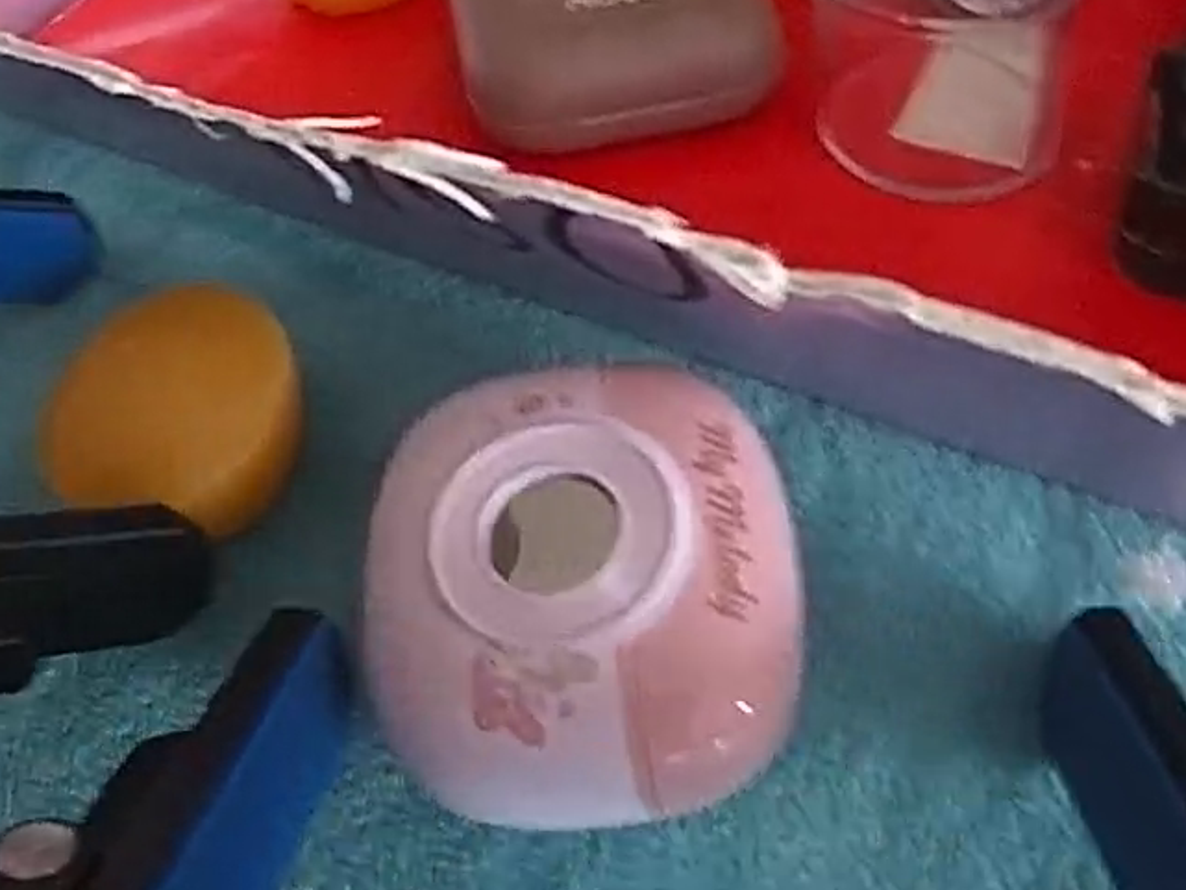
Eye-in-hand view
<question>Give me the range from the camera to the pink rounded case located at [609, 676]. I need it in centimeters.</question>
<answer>10.0</answer>
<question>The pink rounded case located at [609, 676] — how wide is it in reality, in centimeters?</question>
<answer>4.3</answer>
